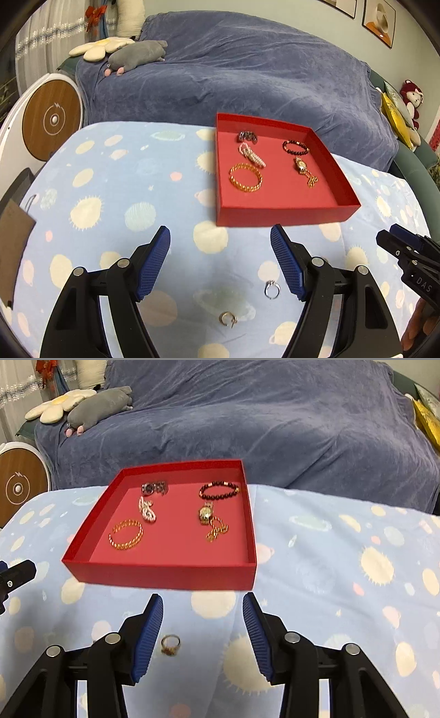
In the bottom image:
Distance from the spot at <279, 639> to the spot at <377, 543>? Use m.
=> ~0.314 m
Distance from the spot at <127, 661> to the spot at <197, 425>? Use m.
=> ~0.849 m
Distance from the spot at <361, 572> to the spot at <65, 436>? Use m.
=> ~1.399 m
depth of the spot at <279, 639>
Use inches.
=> ~3.0 in
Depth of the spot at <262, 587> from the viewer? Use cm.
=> ~24.1 cm
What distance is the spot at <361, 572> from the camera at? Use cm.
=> ~24.3 cm
